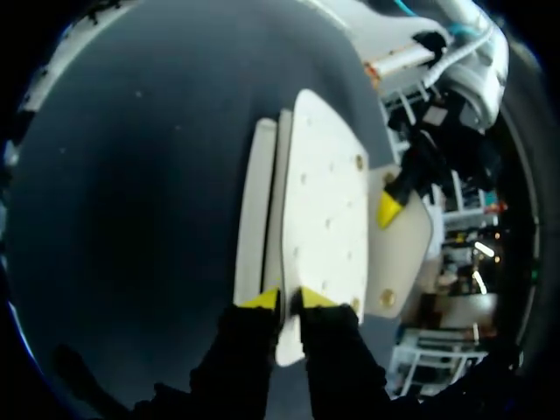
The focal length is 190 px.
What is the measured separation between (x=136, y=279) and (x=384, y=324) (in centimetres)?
43.3

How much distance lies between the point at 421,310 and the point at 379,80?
14.178ft

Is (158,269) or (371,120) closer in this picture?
(158,269)

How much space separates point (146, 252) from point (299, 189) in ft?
0.373

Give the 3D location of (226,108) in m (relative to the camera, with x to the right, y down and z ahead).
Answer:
(-0.059, -0.104, 0.147)

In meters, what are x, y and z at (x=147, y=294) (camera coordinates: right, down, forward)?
(-0.097, 0.052, 0.093)

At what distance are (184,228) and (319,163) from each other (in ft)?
0.371

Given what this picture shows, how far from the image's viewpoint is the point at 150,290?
0.095 meters

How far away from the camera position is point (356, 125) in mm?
319

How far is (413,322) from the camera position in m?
2.619

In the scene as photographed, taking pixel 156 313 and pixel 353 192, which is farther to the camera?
pixel 353 192

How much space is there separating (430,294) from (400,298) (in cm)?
401.3

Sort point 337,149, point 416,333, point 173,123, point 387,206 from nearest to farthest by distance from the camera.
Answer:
point 173,123, point 337,149, point 387,206, point 416,333

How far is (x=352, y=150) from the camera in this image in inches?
7.30

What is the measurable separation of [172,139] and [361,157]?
0.199m

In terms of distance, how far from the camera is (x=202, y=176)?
0.131m

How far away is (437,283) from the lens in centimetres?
260.2

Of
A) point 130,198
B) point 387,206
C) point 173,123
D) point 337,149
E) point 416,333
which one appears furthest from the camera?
point 416,333

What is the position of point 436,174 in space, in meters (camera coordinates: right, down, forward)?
(0.162, -0.048, 0.155)

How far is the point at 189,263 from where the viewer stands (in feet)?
0.385

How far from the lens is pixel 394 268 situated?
6.71 inches

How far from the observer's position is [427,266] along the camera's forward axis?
281.1 cm

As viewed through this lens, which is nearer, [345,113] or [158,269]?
[158,269]
